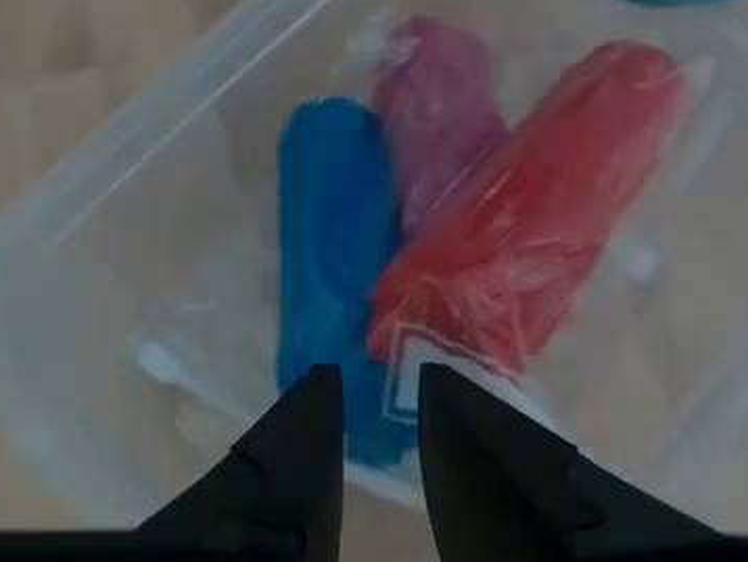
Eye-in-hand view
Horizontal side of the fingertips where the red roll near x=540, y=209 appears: right
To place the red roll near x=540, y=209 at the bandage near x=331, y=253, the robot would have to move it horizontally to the left in the image.
